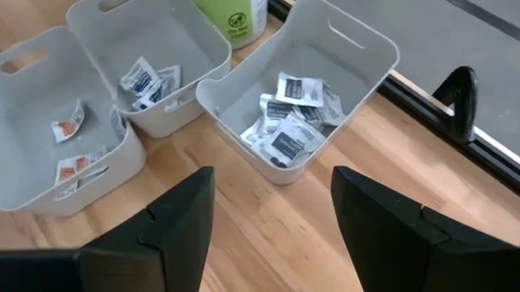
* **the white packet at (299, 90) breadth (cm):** 5.4
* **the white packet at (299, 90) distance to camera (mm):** 392
